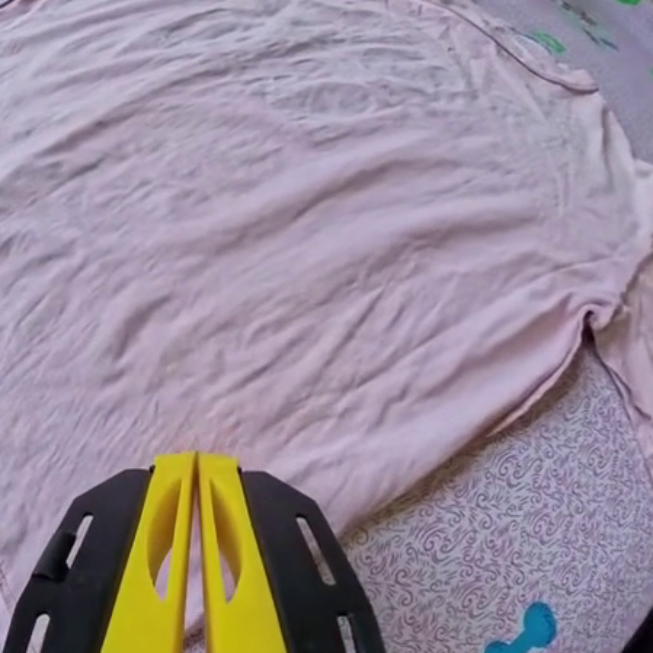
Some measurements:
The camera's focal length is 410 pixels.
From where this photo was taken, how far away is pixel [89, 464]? about 16.5 cm
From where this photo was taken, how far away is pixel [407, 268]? about 23.8 cm
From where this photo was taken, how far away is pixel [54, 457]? about 16.3 cm
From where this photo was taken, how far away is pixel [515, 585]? about 18.6 cm
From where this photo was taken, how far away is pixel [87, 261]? about 20.7 cm
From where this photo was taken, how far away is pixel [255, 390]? about 19.5 cm
